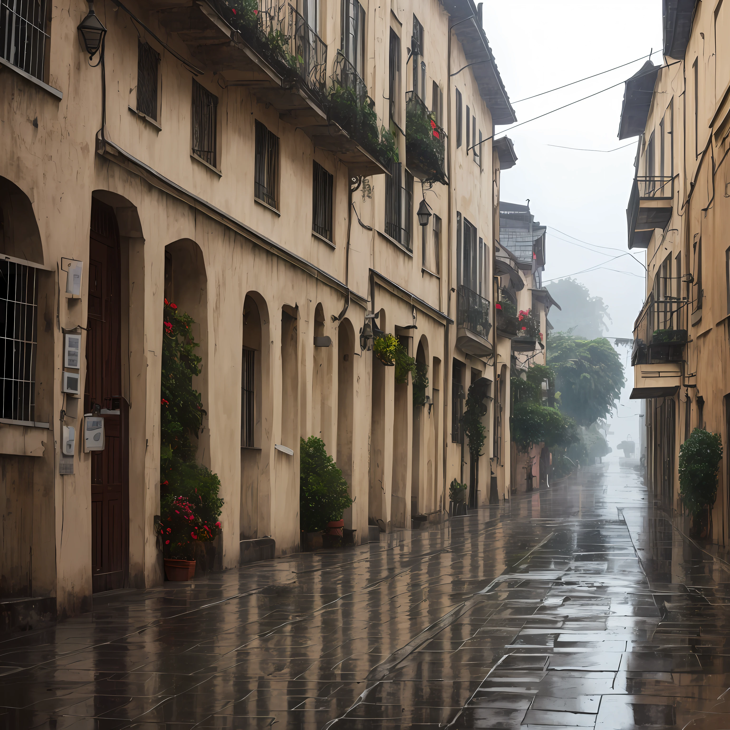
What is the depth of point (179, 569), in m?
12.195
